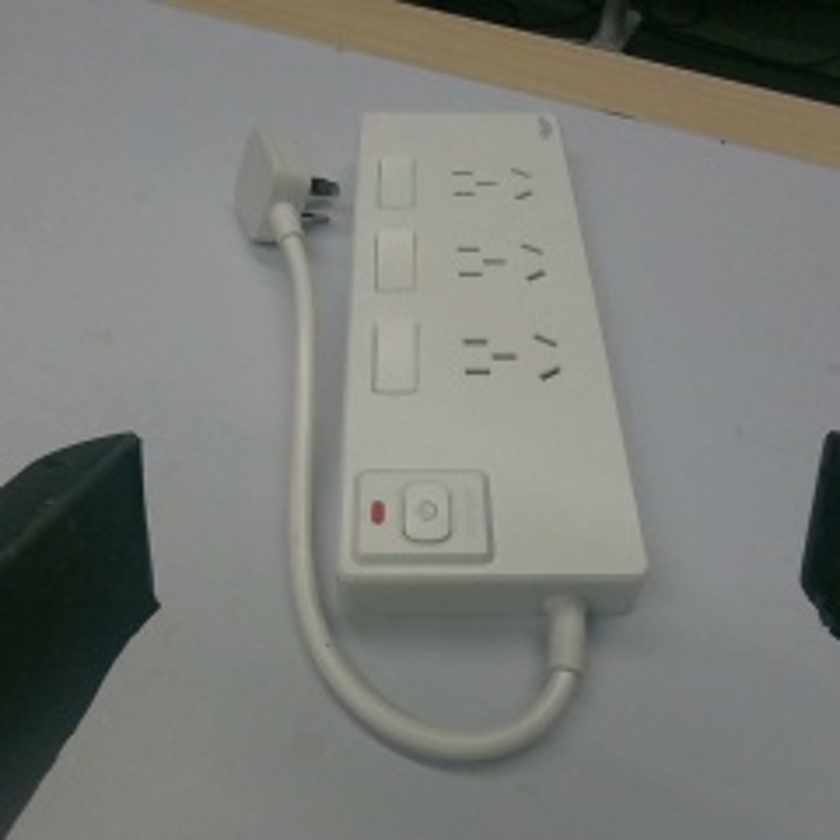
If a sheet were pulled sideways across the picture so it covered the plug near [274, 180] before the white rectangular plastic power strip near [491, 509], which side would it come from, left or right?
A: left B: right
A
If the gripper is at the image centre, which way, right or left, must it move in the image to reach the plug near [274, 180]?
A: left B: right
A
Would the white rectangular plastic power strip near [491, 509] have a bigger row number than the plug near [274, 180] in an image array where row 0 is the top?
A: no B: yes
B
